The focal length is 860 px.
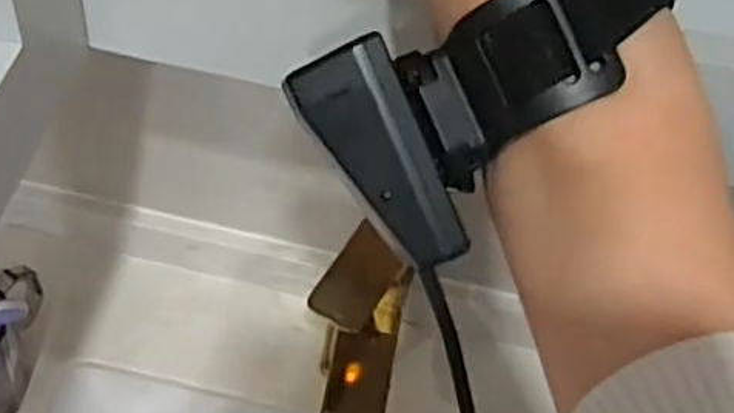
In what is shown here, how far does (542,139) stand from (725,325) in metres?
0.065

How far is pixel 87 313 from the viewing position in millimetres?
676

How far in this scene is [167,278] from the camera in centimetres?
71.1

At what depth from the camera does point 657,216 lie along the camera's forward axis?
218 millimetres

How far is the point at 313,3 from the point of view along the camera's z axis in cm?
34.4

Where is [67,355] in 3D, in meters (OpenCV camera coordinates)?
(-0.237, 0.117, 0.649)

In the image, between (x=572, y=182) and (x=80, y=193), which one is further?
(x=80, y=193)

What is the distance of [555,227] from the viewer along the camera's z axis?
0.231m

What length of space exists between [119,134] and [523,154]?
43.2 centimetres

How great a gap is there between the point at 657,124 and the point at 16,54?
214 millimetres

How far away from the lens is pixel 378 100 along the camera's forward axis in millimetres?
250

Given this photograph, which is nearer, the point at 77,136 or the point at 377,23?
the point at 377,23

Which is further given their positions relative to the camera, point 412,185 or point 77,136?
point 77,136

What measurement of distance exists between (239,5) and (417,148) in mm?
132

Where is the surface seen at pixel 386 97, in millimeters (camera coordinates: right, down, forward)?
(5, -31, 250)

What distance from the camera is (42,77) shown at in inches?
12.74

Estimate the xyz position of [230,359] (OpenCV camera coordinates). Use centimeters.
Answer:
(-10.9, 12.2, 67.0)

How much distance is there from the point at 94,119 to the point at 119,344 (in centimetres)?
18.5

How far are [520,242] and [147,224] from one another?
48.9cm

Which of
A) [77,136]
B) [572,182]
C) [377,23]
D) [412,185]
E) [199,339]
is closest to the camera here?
[572,182]

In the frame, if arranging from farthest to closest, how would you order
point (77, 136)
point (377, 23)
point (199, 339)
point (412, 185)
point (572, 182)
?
point (199, 339), point (77, 136), point (377, 23), point (412, 185), point (572, 182)

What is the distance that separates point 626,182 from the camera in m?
0.221

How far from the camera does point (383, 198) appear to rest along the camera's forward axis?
254 millimetres
